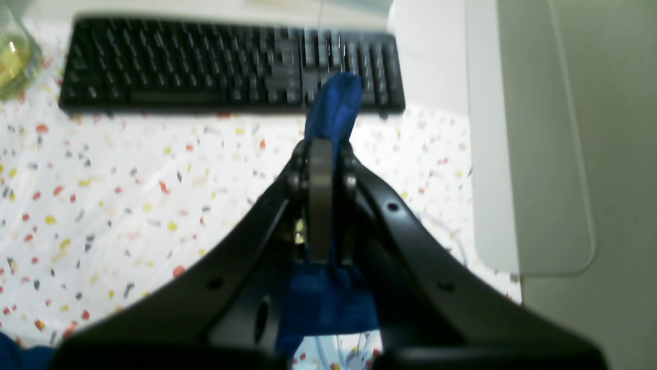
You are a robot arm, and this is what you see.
The distance from the camera to point (322, 77) is 39.7 centimeters.
Relative to the camera, point (385, 117) sits at a depth of 41.5 centimeters.
The image puts point (96, 43) at a depth of 35.4 centimeters.
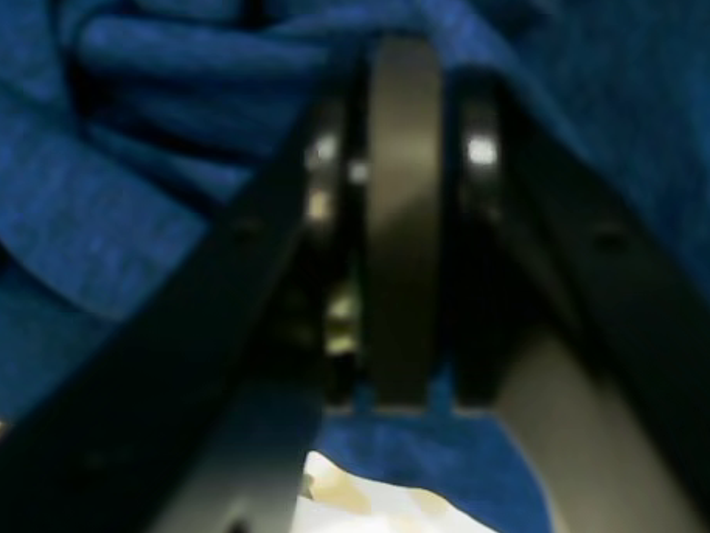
The distance from the camera to point (275, 103) is 13.7 centimeters.
Relative to the camera, point (670, 406) sits at a depth of 6.3 centimeters.
The image puts point (564, 288) at a depth of 7.7 centimeters.
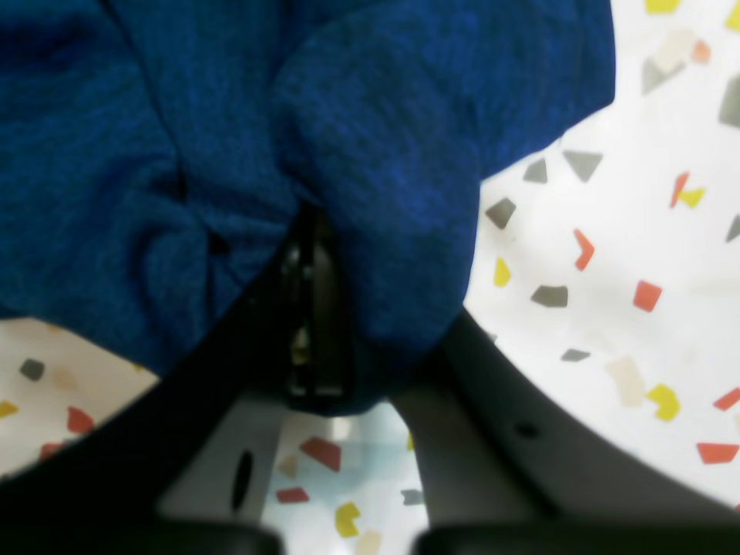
The distance from the camera to point (523, 98) is 9.4 centimeters.
Relative to the camera, point (116, 390) sits at a depth of 11.7 centimeters.
The image puts point (236, 54) at a depth of 9.3 centimeters.
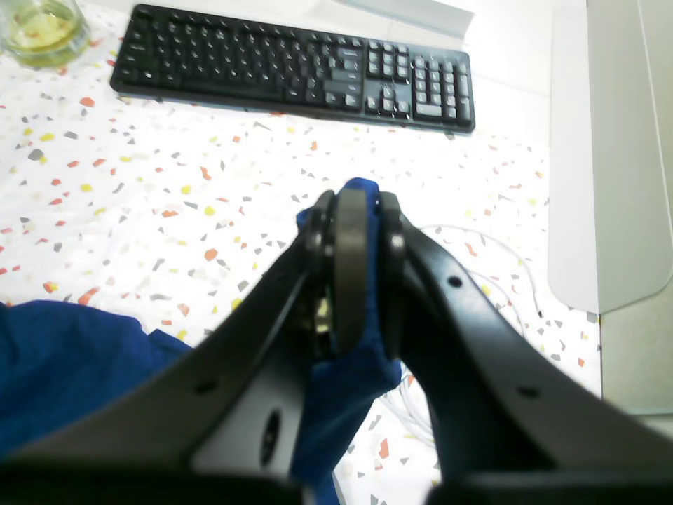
The distance from the camera to point (125, 481) is 4.0 centimeters.
Relative to the camera, point (234, 159) sits at a depth of 45.0 centimeters.
The image puts point (386, 403) at a depth of 35.2 centimeters.
